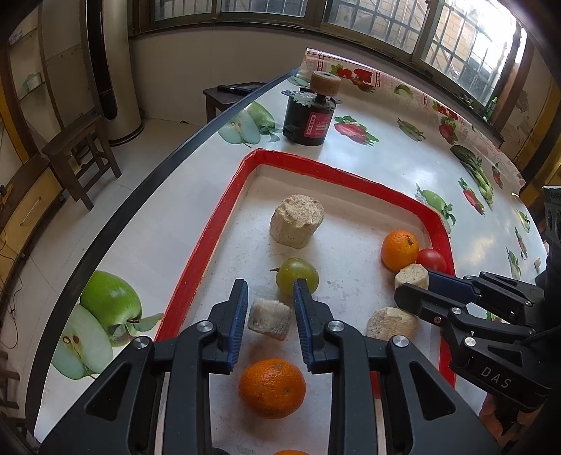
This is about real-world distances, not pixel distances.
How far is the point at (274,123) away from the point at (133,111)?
about 171 centimetres

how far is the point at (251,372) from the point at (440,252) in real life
about 19 centimetres

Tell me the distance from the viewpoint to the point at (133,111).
about 128 centimetres

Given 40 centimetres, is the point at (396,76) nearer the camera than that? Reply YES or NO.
NO

